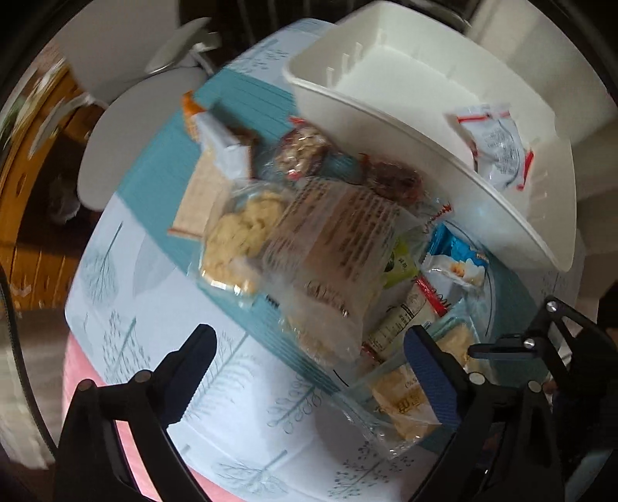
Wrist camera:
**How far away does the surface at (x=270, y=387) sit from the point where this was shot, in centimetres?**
20.6

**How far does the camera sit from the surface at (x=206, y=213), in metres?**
0.210

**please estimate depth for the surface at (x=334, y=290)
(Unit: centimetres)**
13.5

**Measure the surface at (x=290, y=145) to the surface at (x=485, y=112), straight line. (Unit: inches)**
8.5

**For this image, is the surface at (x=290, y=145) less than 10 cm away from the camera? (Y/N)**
N

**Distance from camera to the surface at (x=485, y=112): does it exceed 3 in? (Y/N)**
Y

